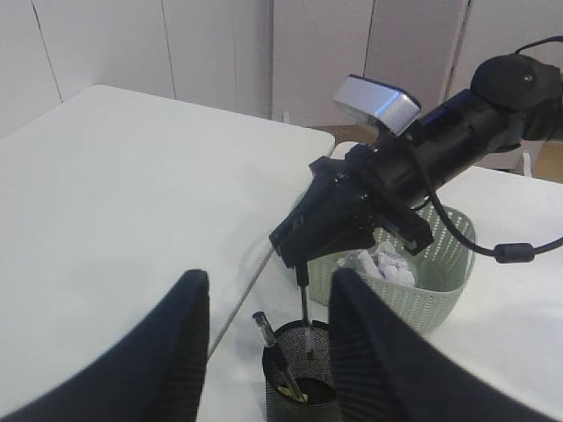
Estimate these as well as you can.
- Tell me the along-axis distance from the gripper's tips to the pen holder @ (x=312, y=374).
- 0.272 meters.
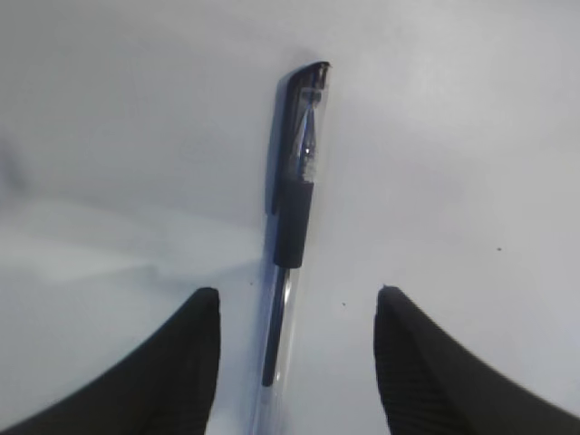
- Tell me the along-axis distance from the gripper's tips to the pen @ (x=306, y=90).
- 0.043 meters.
